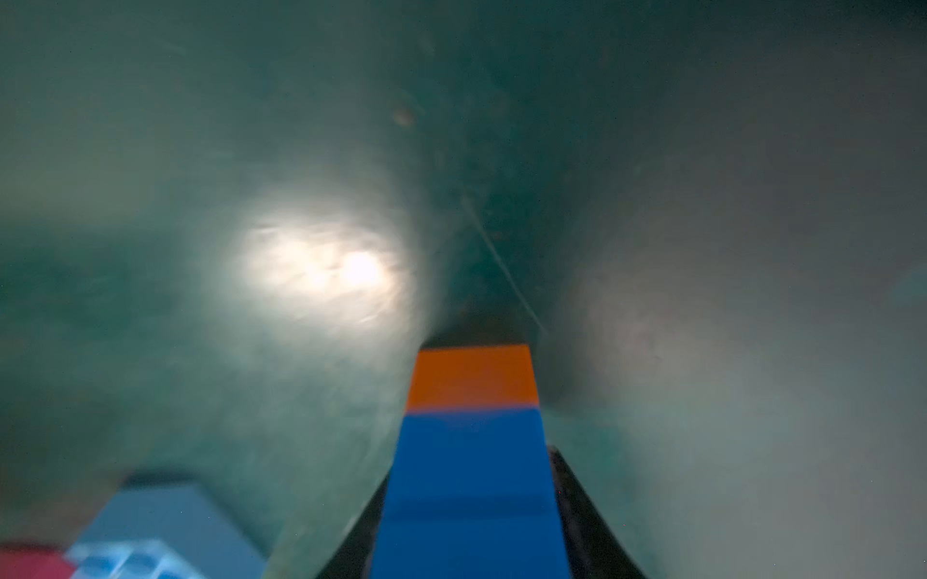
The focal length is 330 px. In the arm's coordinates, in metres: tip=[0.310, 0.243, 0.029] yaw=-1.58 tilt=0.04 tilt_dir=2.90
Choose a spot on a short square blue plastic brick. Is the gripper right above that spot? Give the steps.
Short square blue plastic brick: pixel (159, 533)
Where the gripper would land: (471, 417)
Gap right in the image ≈ -0.112 m
Gap up in the image ≈ -0.039 m
Image right, in the arm's axes = (cos(yaw), sin(yaw)) = (cos(-1.58), sin(-1.58)) = (-0.009, -1.000)
Image up, in the arm's axes = (-sin(yaw), cos(yaw)) = (1.000, -0.009)
Move = gap right · image right + gap up · image up = -0.112 · (-0.009, -1.000) + (-0.039) · (1.000, -0.009) = (-0.038, 0.112) m
New position = tip + move = (0.310, 0.243) + (-0.038, 0.112) = (0.272, 0.355) m
Distance to move = √((-0.038)² + 0.112²) = 0.118 m
Lined up (within 0.02 m)? 0.118 ≥ 0.02, so no
